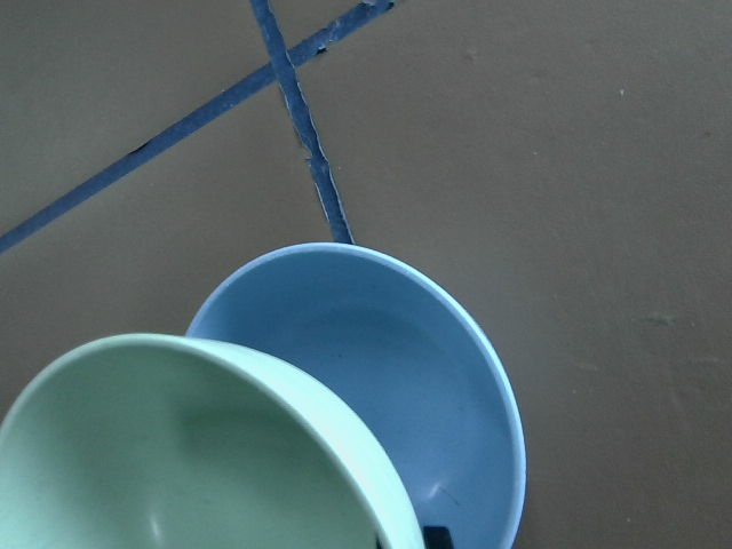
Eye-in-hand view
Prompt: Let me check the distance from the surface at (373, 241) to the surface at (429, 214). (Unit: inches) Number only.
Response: 1

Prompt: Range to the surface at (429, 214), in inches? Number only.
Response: 9

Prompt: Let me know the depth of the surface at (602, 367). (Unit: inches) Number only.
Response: 8

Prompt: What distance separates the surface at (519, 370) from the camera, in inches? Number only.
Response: 8

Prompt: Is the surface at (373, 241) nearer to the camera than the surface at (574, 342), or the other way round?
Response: surface at (574, 342)

